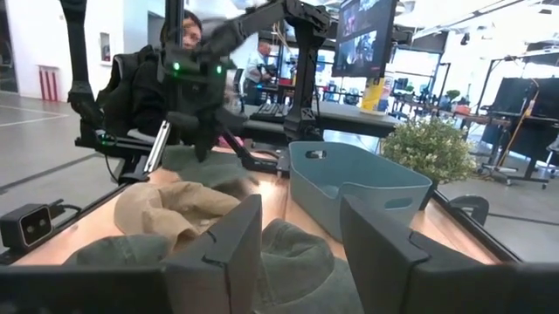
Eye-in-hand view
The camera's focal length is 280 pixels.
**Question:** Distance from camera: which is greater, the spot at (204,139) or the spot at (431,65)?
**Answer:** The spot at (431,65)

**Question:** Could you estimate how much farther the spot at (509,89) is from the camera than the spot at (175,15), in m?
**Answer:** About 3.21 m

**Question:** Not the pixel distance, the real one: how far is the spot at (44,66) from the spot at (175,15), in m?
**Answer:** About 5.17 m

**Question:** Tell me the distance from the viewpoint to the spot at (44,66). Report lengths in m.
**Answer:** About 4.41 m

